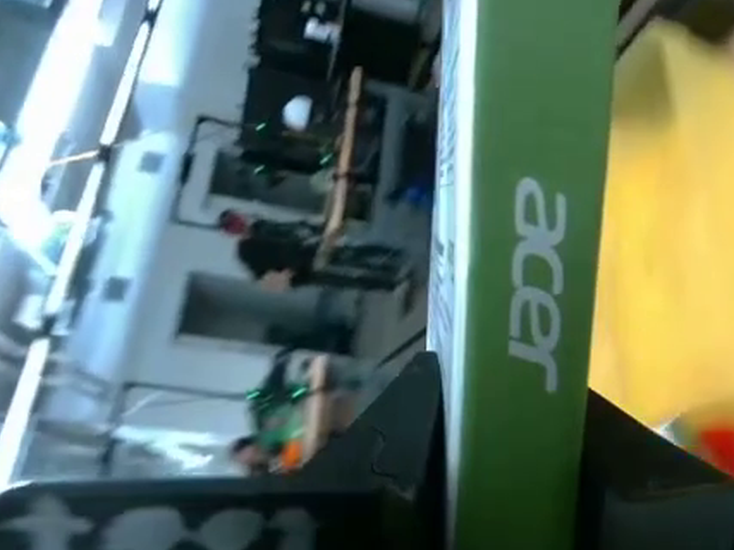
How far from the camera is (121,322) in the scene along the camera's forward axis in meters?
3.723

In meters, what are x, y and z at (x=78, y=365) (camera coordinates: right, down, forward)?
(-1.760, 0.556, 3.616)

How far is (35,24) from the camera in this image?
351.2 cm

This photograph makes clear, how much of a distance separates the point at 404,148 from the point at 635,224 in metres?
3.222

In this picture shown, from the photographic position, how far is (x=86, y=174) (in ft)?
12.672

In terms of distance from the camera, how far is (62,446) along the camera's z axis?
348.9 centimetres

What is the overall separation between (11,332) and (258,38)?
2479 mm

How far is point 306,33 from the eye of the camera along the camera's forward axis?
4081mm

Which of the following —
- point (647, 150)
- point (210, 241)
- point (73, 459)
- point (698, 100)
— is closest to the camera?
point (698, 100)

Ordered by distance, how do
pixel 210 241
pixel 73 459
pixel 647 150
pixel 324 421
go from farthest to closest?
pixel 210 241, pixel 73 459, pixel 324 421, pixel 647 150

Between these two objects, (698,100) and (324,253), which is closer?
(698,100)

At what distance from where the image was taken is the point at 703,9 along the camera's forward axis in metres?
0.352

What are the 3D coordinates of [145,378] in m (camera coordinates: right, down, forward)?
(-1.379, 0.654, 3.656)

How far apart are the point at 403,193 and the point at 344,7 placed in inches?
67.49

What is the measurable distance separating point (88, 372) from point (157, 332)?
0.448 m

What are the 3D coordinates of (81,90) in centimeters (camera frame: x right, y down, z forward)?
(-190.9, -124.7, 397.5)

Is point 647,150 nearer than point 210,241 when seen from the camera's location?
Yes

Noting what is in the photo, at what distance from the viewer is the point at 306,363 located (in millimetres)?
3201

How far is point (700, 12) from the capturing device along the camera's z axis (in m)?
0.354

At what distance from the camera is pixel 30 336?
3538 mm

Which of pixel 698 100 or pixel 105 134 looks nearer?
pixel 698 100

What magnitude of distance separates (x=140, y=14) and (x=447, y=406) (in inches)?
188.77

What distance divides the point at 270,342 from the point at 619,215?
3544 mm
